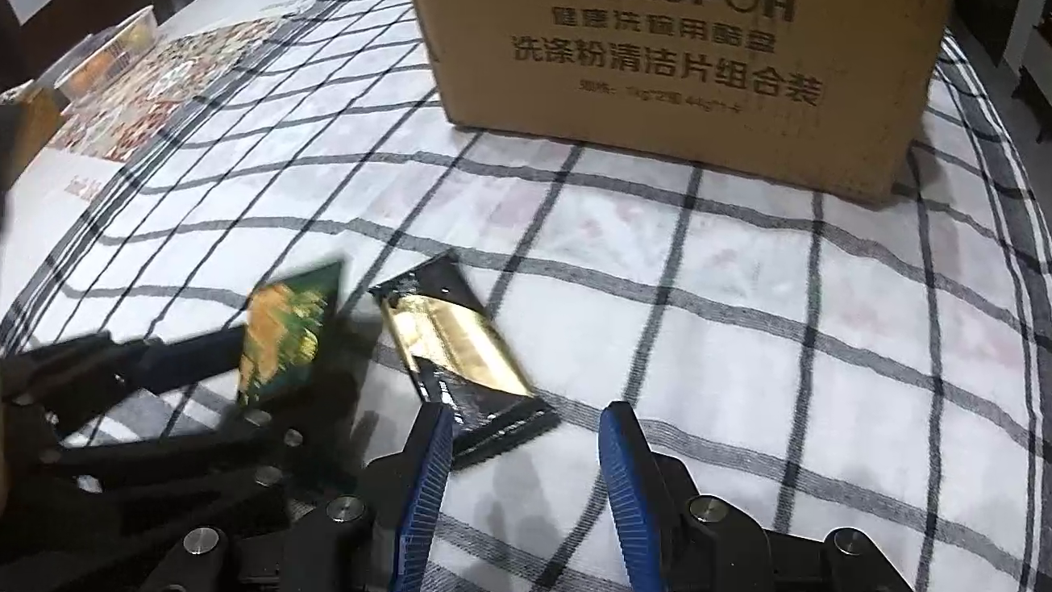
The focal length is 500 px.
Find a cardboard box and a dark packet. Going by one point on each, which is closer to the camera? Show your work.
Cardboard box: pixel (729, 1), depth ≈ 15.0 cm
Dark packet: pixel (457, 358), depth ≈ 17.1 cm
Comparison: 15.0 < 17.1
Closer: cardboard box
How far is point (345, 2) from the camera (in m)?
0.483
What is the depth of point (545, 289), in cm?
19.6
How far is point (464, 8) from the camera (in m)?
0.199
